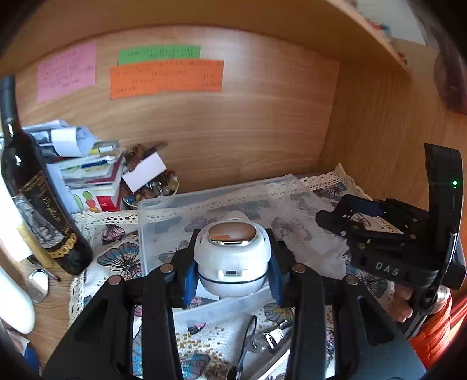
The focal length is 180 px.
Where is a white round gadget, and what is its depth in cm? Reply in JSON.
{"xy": [232, 248], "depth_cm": 8.5}
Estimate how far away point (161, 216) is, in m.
0.27
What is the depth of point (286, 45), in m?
0.28
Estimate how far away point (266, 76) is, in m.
0.31
